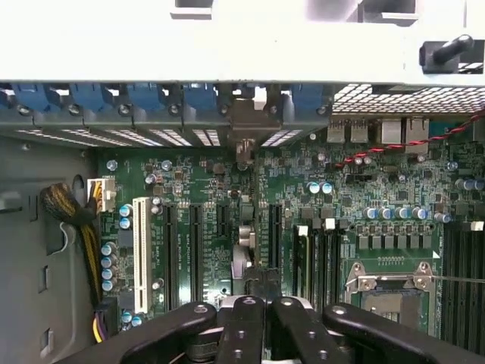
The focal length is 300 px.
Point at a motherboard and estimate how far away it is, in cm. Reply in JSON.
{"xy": [351, 233], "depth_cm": 23.8}
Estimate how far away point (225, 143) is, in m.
0.20
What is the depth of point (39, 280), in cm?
16.9
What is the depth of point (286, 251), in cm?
23.5
